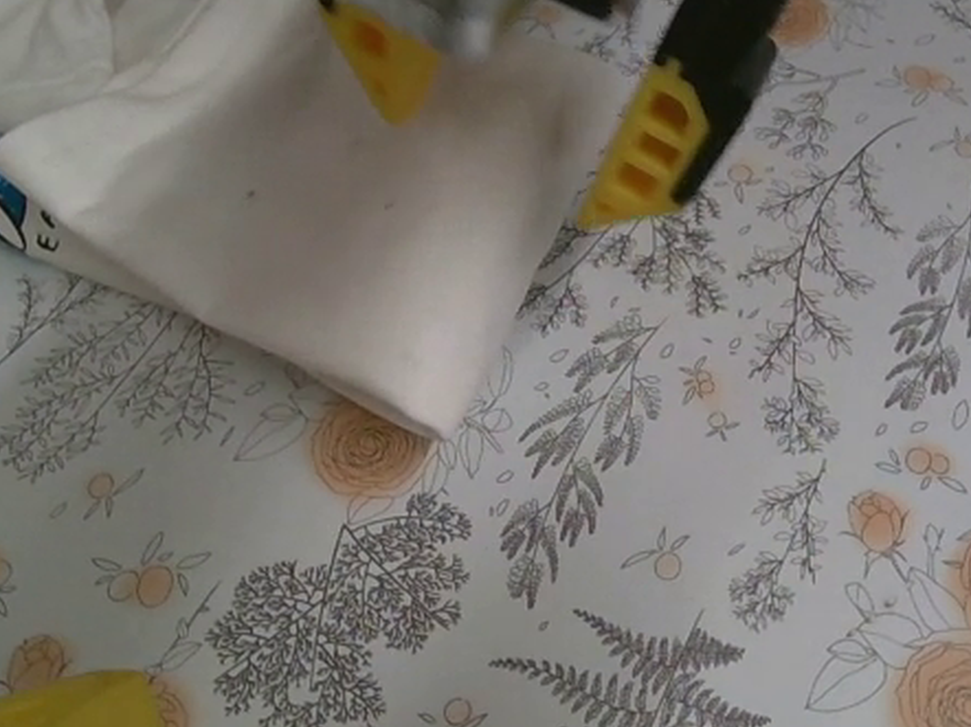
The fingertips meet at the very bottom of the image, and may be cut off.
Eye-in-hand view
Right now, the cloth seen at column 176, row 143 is 0.278 m from the gripper tips.
